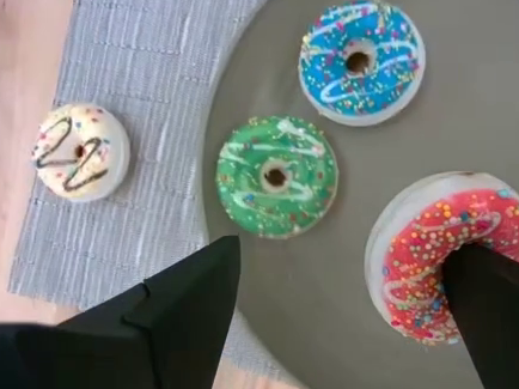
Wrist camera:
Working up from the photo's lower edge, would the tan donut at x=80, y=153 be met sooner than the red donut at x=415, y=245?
No

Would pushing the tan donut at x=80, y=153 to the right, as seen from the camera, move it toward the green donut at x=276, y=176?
Yes

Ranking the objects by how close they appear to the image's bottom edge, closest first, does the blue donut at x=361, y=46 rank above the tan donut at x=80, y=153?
No

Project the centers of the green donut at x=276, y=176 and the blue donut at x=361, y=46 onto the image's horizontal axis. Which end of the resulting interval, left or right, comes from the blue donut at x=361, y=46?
Right

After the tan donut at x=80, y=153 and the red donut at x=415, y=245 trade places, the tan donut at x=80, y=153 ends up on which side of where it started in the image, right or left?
Right

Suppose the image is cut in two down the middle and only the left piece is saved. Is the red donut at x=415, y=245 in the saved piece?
No

